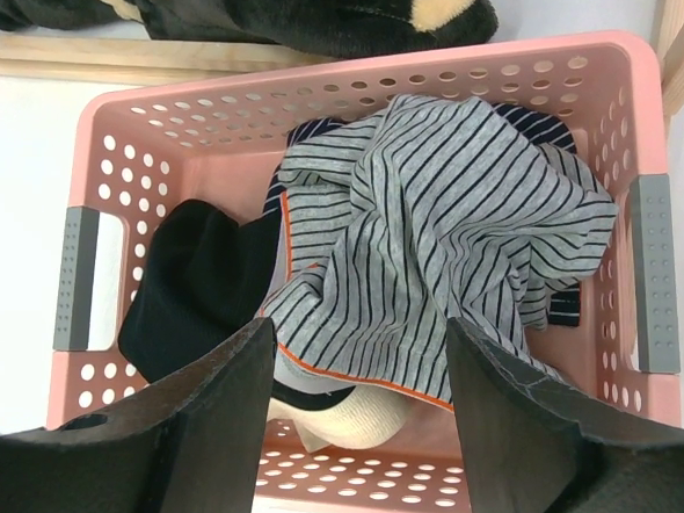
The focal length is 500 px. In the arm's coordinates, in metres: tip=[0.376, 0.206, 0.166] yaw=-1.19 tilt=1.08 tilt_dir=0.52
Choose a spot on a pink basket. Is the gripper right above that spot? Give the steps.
Pink basket: at (362, 69)
Where the gripper would land: (399, 335)
Gap right in the image ≈ -0.018 m
Gap up in the image ≈ 0.128 m
Image right, in the arm's axes = (cos(yaw), sin(yaw)) = (cos(-1.19), sin(-1.19)) = (0.372, -0.928)
Image up, in the arm's axes = (-sin(yaw), cos(yaw)) = (0.928, 0.372)
Move = gap right × image right + gap up × image up = -0.018 × (0.372, -0.928) + 0.128 × (0.928, 0.372) = (0.112, 0.064) m
Target = tip + move = (0.376, 0.206) + (0.112, 0.064) = (0.488, 0.270) m
Length of the move = √(0.112² + 0.064²) = 0.129 m
Lined up (within 0.02 m)? 0.129 ≥ 0.02, so no
